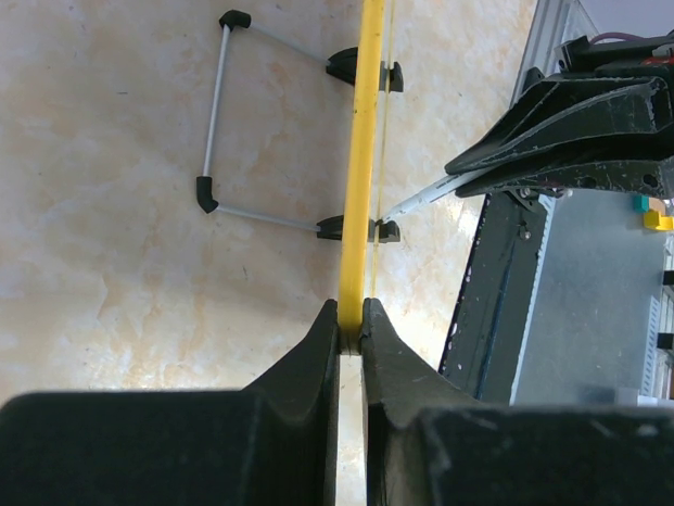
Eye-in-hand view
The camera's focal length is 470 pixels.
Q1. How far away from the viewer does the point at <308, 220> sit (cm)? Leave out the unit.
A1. 38.9

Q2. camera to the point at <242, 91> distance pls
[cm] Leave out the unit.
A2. 36.2

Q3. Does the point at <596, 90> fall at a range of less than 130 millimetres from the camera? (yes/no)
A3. no

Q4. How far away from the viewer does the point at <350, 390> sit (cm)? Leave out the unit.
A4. 40.0

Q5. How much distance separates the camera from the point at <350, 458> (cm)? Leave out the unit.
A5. 39.5

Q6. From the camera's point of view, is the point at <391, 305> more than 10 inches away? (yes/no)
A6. yes

